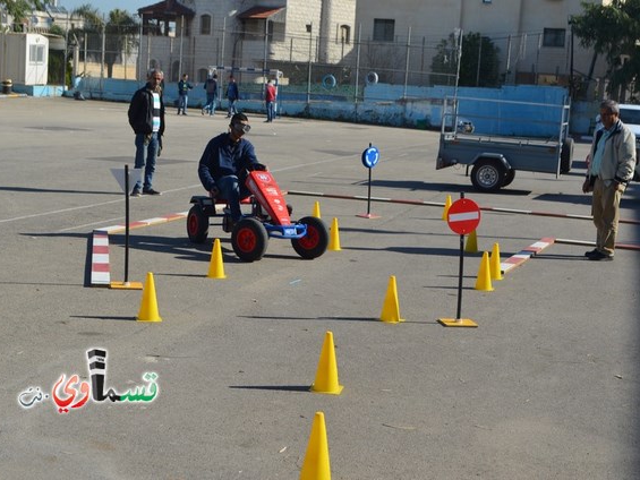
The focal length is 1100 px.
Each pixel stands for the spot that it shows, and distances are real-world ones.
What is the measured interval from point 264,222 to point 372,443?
6.49 meters

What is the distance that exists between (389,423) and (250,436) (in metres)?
0.91

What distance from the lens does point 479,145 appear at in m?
22.3

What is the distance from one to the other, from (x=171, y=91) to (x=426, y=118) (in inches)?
582

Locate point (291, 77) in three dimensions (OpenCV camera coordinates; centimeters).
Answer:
(-153, -879, 5924)

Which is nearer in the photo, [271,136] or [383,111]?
[271,136]

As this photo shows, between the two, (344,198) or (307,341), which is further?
(344,198)

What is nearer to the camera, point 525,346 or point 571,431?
point 571,431

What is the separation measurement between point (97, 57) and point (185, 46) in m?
17.1

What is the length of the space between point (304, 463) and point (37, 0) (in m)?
59.6

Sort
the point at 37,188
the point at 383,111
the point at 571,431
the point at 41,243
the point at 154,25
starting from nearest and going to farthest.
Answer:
the point at 571,431 < the point at 41,243 < the point at 37,188 < the point at 383,111 < the point at 154,25

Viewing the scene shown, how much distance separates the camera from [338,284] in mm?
11259

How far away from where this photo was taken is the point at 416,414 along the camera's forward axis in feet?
22.9

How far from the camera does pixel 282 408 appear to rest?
6.96 meters

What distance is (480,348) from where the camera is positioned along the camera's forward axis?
8.87 metres

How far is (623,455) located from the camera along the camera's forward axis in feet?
21.1

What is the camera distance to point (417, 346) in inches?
346

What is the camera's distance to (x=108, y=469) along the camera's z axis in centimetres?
575

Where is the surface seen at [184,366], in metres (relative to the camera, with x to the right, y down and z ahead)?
(-0.97, 0.90, 7.80)

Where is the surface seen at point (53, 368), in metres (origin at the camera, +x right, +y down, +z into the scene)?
(-1.82, 0.88, 7.50)

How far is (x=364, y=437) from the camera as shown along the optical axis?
648 cm

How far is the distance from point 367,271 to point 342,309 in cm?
218

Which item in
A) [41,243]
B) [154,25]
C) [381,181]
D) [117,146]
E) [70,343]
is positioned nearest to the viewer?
[70,343]
